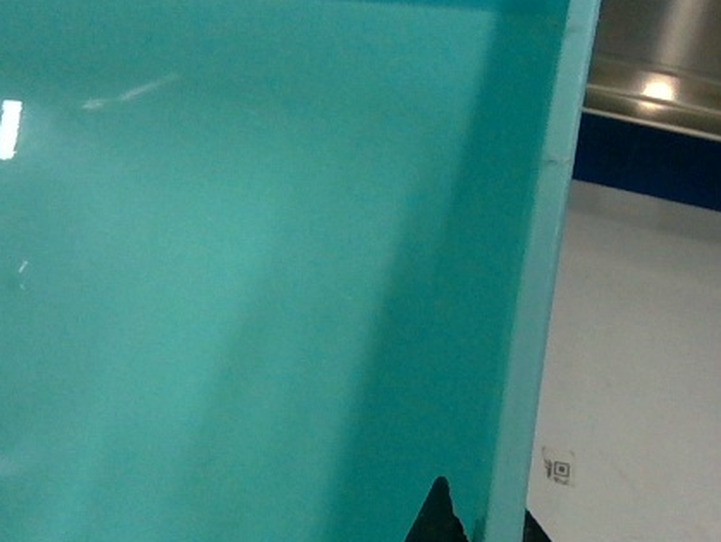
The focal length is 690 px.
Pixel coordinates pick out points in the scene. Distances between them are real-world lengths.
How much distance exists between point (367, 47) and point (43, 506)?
157 millimetres

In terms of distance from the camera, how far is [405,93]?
0.20 metres

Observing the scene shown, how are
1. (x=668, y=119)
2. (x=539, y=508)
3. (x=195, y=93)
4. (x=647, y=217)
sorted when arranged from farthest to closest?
(x=647, y=217) > (x=668, y=119) > (x=539, y=508) > (x=195, y=93)

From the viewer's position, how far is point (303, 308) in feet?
0.61

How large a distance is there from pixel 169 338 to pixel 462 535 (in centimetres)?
13.1

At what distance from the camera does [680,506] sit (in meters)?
0.33

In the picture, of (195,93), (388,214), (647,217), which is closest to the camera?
(388,214)

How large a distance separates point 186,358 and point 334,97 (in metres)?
0.09

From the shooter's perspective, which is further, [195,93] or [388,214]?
[195,93]

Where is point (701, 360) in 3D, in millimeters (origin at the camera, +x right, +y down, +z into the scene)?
(205, 53, 397)

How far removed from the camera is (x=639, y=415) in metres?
0.37

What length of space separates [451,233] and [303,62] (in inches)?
2.74

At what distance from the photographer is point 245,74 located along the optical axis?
0.21 metres

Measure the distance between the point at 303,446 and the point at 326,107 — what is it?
0.10 m

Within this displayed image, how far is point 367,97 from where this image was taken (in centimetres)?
20.1

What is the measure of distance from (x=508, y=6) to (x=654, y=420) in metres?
0.26

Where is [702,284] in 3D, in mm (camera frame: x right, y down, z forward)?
(224, 9, 438)

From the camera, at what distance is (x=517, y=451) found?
79 mm

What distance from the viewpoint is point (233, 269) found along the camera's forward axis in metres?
0.20

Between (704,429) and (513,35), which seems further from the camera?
(704,429)

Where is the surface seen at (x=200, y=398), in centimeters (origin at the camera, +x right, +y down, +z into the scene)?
(-4.3, 3.4, 18.4)

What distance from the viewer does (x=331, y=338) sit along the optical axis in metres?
0.18
